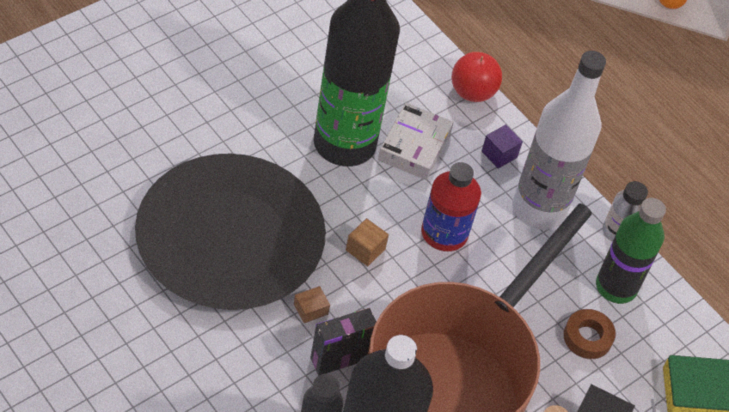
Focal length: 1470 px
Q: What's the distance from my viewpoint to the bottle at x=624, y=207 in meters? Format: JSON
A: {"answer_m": 1.92}
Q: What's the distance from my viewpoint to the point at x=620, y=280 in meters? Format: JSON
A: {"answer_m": 1.88}
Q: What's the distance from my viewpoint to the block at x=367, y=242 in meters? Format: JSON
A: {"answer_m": 1.88}
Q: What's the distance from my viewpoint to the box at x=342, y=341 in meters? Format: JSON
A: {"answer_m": 1.75}
